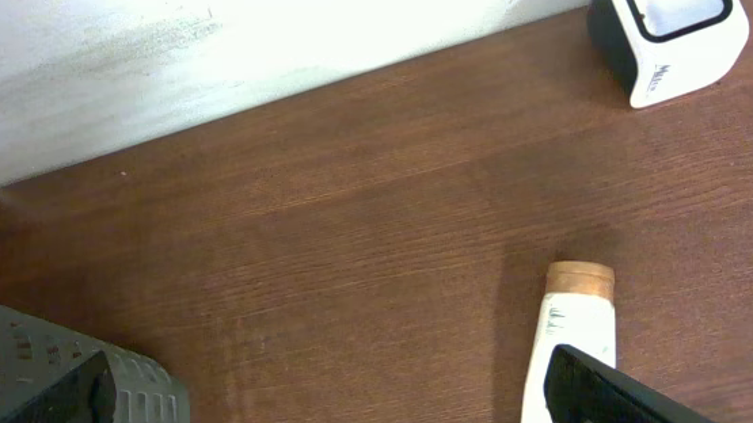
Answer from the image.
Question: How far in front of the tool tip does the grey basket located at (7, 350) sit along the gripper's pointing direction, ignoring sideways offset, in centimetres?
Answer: The axial distance from the jaws to the grey basket located at (7, 350) is 10.5 cm.

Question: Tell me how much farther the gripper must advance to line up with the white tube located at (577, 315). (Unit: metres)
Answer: Along the tool axis, the white tube located at (577, 315) sits beyond the tool tip by 0.195 m.

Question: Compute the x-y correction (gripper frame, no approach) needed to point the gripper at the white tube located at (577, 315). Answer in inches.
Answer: To line the gripper up with the white tube located at (577, 315) in its own frame, it should move 7.3 in right and 5.5 in down.

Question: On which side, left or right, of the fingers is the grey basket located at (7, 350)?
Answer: In the photo, the grey basket located at (7, 350) is found to the left of the gripper.

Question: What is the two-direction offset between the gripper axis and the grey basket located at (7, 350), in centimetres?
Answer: The alignment correction needed for the grey basket located at (7, 350) in the gripper's frame is 17.1 cm left and 9.3 cm down.

